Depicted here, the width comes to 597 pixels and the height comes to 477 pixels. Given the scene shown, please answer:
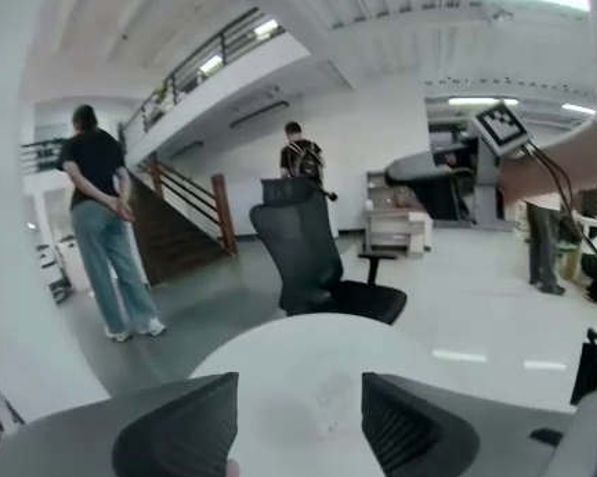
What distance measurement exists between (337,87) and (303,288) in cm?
370.6

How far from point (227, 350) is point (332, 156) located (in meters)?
3.614

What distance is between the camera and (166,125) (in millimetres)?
3349

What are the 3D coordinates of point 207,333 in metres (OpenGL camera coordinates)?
(-0.611, -0.623, -1.225)

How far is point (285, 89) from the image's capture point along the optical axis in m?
3.176

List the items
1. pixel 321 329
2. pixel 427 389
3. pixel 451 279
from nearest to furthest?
pixel 427 389, pixel 321 329, pixel 451 279

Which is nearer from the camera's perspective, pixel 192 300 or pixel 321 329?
pixel 321 329

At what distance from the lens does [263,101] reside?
11.356 feet

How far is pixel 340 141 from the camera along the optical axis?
3.420 metres

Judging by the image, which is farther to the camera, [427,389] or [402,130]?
[402,130]

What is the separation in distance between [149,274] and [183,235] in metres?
1.177

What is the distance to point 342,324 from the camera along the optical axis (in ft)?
1.572

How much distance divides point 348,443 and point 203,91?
3.967m

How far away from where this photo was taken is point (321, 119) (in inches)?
135.32

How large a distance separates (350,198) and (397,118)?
1520 millimetres

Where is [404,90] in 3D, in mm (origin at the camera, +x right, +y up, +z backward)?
(1627, 2386, -2822)

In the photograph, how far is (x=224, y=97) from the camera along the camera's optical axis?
8.890ft

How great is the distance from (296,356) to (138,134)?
584.6 centimetres

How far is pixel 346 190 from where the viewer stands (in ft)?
11.788

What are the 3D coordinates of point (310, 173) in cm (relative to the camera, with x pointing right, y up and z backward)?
(13.9, 78.1, -248.8)

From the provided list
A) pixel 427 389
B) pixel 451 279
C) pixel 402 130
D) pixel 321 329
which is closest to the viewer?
pixel 427 389

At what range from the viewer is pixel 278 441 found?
8.72 inches

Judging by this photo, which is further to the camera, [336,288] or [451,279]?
[451,279]
